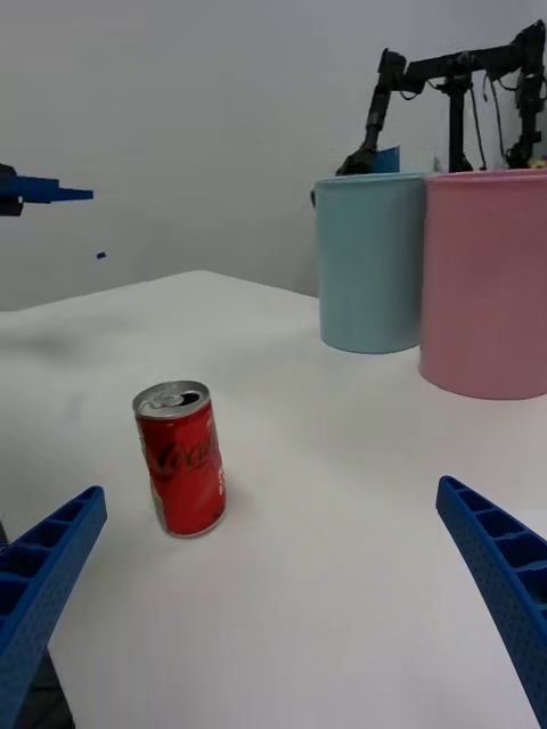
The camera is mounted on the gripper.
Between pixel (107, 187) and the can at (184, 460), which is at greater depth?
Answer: pixel (107, 187)
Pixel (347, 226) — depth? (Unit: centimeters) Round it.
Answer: about 55 centimeters
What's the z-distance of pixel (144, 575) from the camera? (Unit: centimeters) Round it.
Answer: about 29 centimeters
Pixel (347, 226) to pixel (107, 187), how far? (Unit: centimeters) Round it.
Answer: about 116 centimeters
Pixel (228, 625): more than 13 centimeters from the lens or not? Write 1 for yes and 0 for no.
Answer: 1
